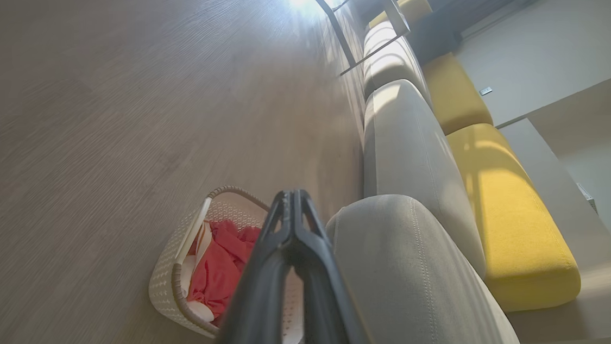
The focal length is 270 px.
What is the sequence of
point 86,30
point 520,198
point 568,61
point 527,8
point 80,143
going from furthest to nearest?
point 527,8 > point 568,61 > point 520,198 > point 86,30 > point 80,143

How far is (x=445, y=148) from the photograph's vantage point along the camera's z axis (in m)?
1.298

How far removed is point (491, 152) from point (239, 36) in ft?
5.280

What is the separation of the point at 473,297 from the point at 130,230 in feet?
2.527

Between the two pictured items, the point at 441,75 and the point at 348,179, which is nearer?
the point at 348,179

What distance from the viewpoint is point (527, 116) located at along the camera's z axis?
84.46 inches

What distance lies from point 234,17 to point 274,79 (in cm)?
28.2

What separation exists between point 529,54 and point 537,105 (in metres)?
0.704

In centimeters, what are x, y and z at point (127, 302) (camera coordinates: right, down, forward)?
(-29.0, 21.2, 42.1)

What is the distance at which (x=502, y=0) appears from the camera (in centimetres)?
289.8

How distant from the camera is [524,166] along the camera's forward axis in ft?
6.336

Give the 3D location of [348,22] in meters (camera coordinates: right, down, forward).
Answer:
(0.389, -1.369, 2.369)

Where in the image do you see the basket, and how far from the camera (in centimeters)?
(162, 286), 37.3 centimeters

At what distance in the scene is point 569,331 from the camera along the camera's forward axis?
1.182m

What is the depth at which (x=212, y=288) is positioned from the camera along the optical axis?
1.530 ft

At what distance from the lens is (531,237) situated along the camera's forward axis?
1.245m

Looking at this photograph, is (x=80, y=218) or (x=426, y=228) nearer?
(x=80, y=218)

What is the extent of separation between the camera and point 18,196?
14.19 inches
